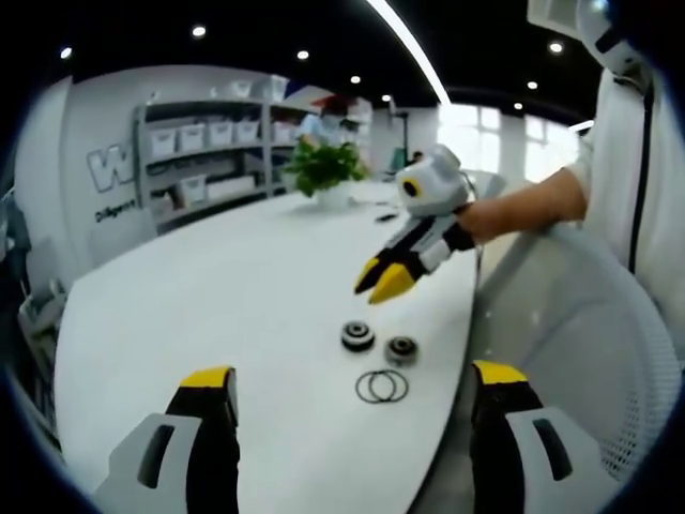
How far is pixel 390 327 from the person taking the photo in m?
0.31

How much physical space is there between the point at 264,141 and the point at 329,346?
2.56 meters

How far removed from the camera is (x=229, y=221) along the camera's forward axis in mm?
901

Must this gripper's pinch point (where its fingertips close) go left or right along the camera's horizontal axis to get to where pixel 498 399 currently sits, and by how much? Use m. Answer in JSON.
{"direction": "right", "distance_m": 0.054}

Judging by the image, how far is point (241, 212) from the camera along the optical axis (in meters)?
1.04

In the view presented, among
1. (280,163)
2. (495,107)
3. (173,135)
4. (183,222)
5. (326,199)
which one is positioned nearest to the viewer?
(326,199)

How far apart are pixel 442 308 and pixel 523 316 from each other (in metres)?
0.14

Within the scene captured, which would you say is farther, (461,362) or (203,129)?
(203,129)

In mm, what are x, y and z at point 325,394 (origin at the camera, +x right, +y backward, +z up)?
(-25, -215, -140)

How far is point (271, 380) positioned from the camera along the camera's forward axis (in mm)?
228

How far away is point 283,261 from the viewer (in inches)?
20.12

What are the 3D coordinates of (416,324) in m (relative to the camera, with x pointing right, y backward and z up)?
(0.098, -0.312, -0.089)

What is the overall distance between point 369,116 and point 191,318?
5113mm

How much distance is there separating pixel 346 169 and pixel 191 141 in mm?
1756

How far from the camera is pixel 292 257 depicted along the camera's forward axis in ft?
1.75

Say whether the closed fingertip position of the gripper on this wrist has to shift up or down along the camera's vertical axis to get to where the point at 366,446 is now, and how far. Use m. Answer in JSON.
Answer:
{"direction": "down", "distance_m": 0.108}

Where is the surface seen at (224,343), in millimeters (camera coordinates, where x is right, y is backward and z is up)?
(-178, -276, -114)

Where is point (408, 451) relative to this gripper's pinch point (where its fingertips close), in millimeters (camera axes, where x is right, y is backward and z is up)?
(50, -35, -112)

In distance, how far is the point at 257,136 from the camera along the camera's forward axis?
88.03 inches

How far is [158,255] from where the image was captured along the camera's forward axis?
0.59 m

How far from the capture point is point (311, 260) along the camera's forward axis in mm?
512

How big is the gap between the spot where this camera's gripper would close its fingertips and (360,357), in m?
0.16

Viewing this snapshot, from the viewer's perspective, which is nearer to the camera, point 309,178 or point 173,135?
point 309,178

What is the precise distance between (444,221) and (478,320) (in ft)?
0.71

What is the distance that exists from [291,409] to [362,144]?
487.0 centimetres

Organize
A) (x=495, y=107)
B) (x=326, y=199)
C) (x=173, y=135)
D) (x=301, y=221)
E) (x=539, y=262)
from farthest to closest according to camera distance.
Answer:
(x=495, y=107), (x=173, y=135), (x=326, y=199), (x=301, y=221), (x=539, y=262)
